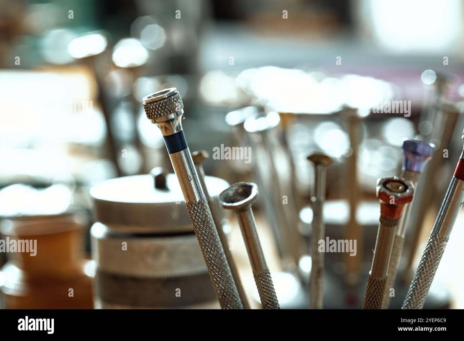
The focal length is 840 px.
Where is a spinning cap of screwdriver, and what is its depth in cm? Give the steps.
Position in the image: (394, 196)
Edge pixels: (389, 218), (397, 177)
Span in the image = √((397 − 389)² + (218 − 177)²) = 42 px
Real span ≈ 1.0 cm
Distance from the camera = focal length × real span ÷ span in the image = 840 × 1.0 ÷ 42 = 20.0 cm
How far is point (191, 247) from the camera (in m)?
0.257
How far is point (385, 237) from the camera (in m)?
0.207
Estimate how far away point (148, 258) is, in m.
0.255
